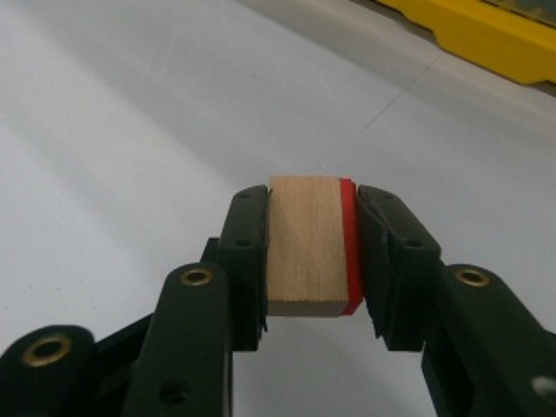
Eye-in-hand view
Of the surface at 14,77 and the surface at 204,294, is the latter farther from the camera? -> no
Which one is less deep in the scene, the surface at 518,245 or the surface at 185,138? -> the surface at 518,245
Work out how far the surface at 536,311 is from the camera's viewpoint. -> 13.5 centimeters
